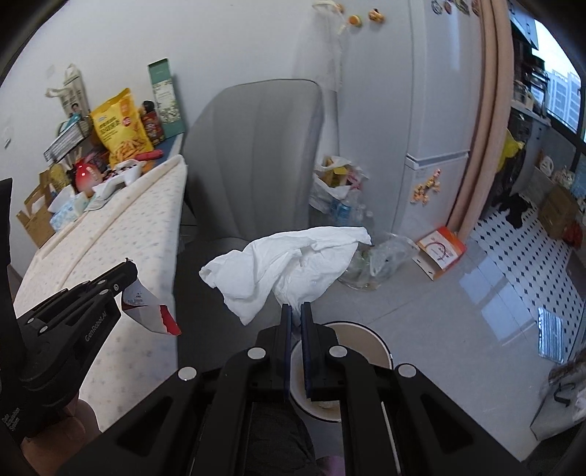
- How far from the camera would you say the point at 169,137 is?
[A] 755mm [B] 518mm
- A
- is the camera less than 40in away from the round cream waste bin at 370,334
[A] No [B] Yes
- B
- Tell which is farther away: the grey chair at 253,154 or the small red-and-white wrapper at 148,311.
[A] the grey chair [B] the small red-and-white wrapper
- A
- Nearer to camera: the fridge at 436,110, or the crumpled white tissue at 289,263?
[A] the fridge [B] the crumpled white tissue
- B
